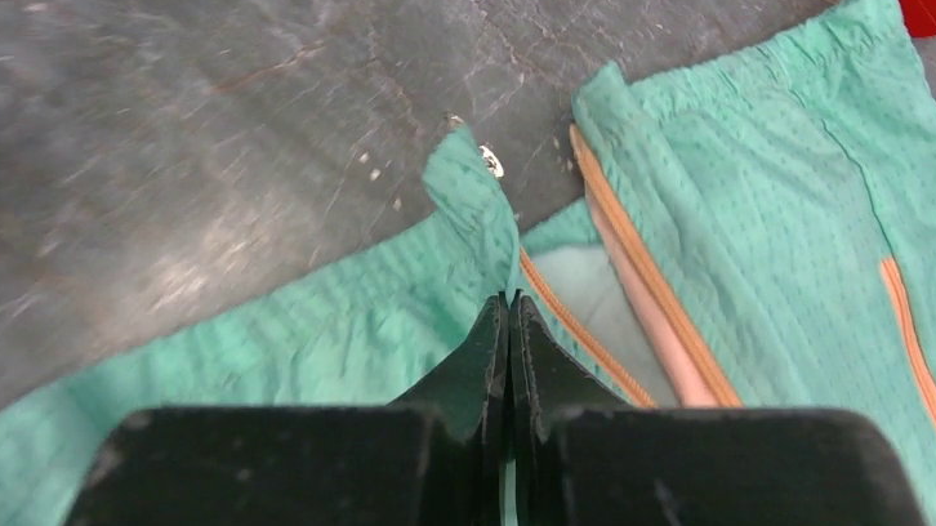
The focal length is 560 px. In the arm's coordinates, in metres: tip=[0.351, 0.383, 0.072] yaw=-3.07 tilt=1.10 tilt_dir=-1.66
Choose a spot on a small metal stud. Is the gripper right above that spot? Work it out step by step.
Small metal stud: pixel (490, 161)
Spot straight below the gripper: (463, 318)
Offset right in the image ≈ 0.009 m
Offset up in the image ≈ 0.060 m
Image right, in the arm's axes = (cos(yaw), sin(yaw)) = (cos(-3.07), sin(-3.07)) = (-0.997, -0.072)
Image up, in the arm's axes = (-sin(yaw), cos(yaw)) = (0.072, -0.997)
Move = offset right × image right + offset up × image up = 0.009 × (-0.997, -0.072) + 0.060 × (0.072, -0.997) = (-0.005, -0.060) m
Goal = tip + move = (0.351, 0.383) + (-0.005, -0.060) = (0.346, 0.323) m
Length of the move = √((-0.005)² + (-0.060)²) = 0.060 m
Lined up (within 0.02 m)? 0.060 ≥ 0.02, so no
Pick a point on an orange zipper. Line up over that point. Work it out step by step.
Orange zipper: pixel (643, 275)
Spot straight below the gripper: (463, 318)
Offset right in the image ≈ 0.061 m
Offset up in the image ≈ 0.015 m
Image right, in the arm's axes = (cos(yaw), sin(yaw)) = (cos(-3.07), sin(-3.07)) = (-0.997, -0.072)
Image up, in the arm's axes = (-sin(yaw), cos(yaw)) = (0.072, -0.997)
Move = offset right × image right + offset up × image up = 0.061 × (-0.997, -0.072) + 0.015 × (0.072, -0.997) = (-0.060, -0.019) m
Goal = tip + move = (0.351, 0.383) + (-0.060, -0.019) = (0.291, 0.364) m
Length of the move = √((-0.060)² + (-0.019)²) = 0.063 m
Lined up before the move (within 0.02 m)? 0.063 ≥ 0.02, so no
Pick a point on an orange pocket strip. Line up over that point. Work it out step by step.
Orange pocket strip: pixel (934, 397)
Spot straight below the gripper: (463, 318)
Offset right in the image ≈ 0.211 m
Offset up in the image ≈ -0.033 m
Image right, in the arm's axes = (cos(yaw), sin(yaw)) = (cos(-3.07), sin(-3.07)) = (-0.997, -0.072)
Image up, in the arm's axes = (-sin(yaw), cos(yaw)) = (0.072, -0.997)
Move = offset right × image right + offset up × image up = 0.211 × (-0.997, -0.072) + (-0.033) × (0.072, -0.997) = (-0.213, 0.018) m
Goal = tip + move = (0.351, 0.383) + (-0.213, 0.018) = (0.138, 0.401) m
Length of the move = √((-0.213)² + 0.018²) = 0.214 m
Lined up before the move (within 0.02 m)? 0.214 ≥ 0.02, so no
